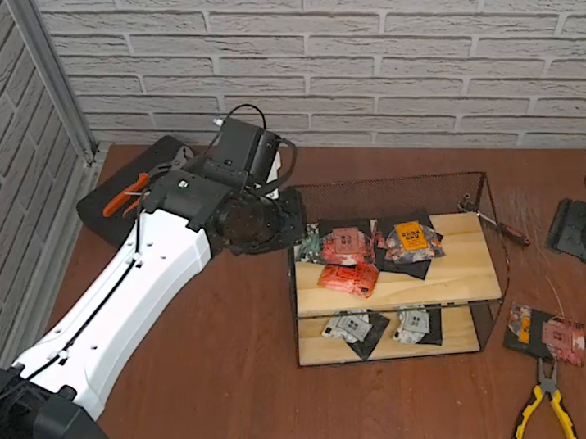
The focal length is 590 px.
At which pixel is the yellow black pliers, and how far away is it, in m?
(547, 368), 0.923 m
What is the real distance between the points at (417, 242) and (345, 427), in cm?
29.3
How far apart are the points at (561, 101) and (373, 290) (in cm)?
62.4
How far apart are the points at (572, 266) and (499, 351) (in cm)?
22.2
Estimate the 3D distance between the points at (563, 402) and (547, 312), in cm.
15.6
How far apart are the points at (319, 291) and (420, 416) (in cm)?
25.1
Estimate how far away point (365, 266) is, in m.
0.850
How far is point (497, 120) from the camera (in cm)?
122.0
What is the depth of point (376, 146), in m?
1.261
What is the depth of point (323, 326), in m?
0.951
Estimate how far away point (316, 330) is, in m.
0.953
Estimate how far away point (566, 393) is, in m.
0.907
